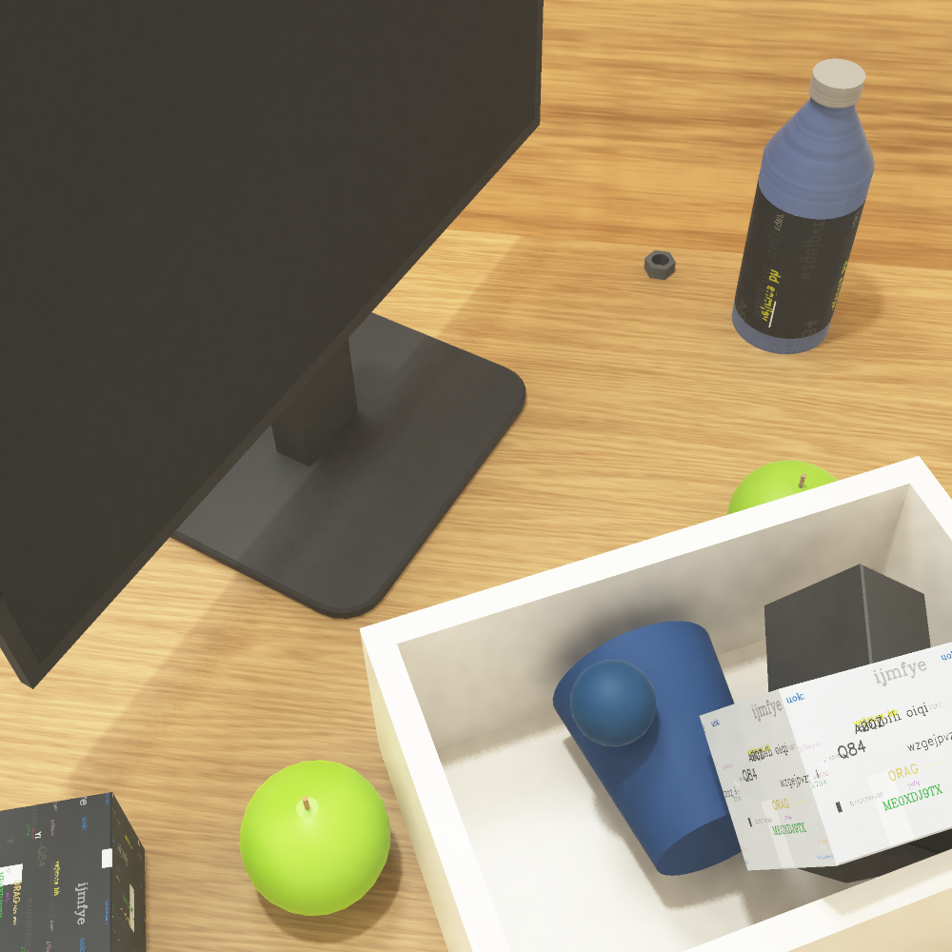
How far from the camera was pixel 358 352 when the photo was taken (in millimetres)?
854

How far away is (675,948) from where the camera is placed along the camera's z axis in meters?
0.610

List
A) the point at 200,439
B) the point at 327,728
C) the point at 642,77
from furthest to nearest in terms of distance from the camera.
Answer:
the point at 642,77 > the point at 327,728 > the point at 200,439

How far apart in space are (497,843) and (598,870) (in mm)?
53

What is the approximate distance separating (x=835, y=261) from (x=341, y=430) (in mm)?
333

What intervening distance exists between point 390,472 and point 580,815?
0.248 m

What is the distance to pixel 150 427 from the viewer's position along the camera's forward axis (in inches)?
23.81

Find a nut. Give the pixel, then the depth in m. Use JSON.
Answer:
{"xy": [660, 260], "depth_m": 0.916}

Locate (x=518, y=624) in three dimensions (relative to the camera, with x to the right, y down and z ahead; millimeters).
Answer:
(20, 71, 608)

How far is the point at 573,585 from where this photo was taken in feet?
1.976

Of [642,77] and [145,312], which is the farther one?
[642,77]

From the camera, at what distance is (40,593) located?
57.9cm

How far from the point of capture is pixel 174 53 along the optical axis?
1.690 feet

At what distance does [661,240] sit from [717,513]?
36.0 cm

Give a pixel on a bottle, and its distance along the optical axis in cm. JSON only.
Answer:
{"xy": [805, 216], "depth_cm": 76.9}

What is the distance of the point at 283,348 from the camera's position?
2.251 feet

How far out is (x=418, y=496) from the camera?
2.547 ft

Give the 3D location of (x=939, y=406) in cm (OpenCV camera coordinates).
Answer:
(30.5, -4.5, 82.9)
